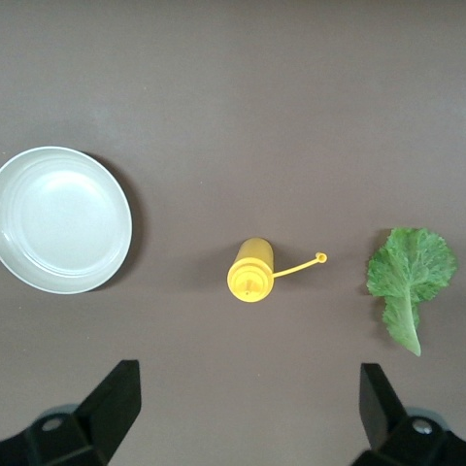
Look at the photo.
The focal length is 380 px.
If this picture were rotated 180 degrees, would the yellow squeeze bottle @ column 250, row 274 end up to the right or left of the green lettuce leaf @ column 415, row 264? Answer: Right.
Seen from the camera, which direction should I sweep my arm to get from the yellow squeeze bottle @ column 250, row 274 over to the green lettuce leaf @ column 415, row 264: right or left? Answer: Right.
